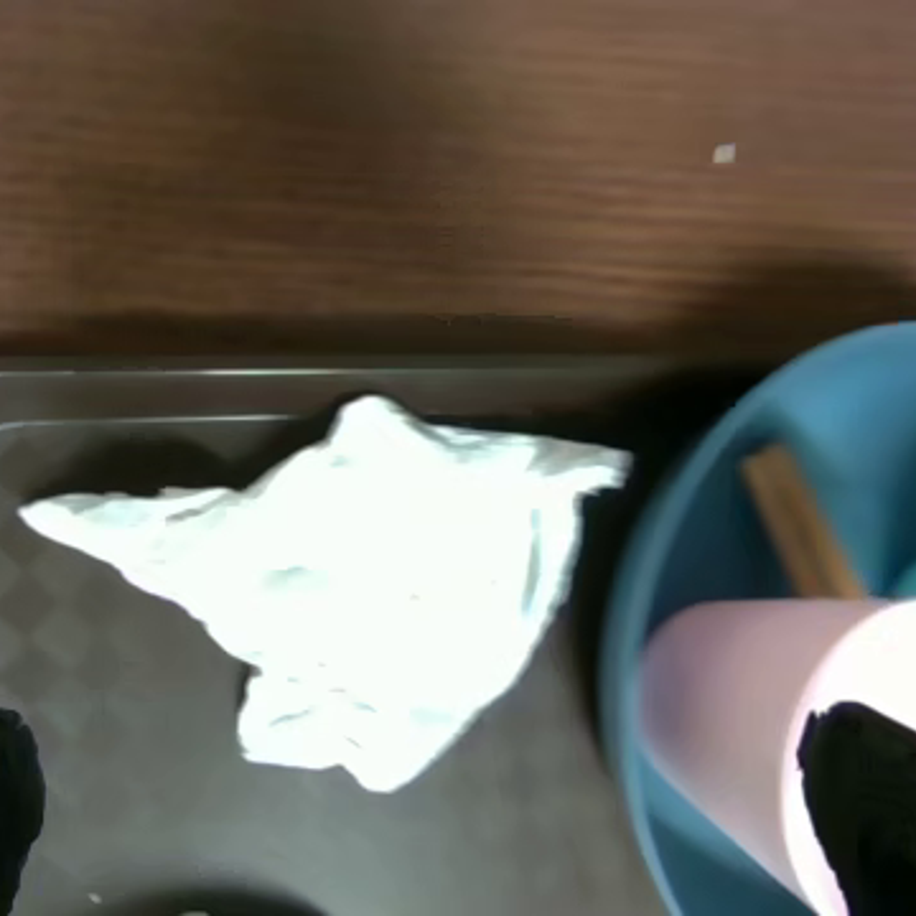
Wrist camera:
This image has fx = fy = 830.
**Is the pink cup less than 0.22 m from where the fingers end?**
Yes

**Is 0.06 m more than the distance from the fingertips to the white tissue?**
No

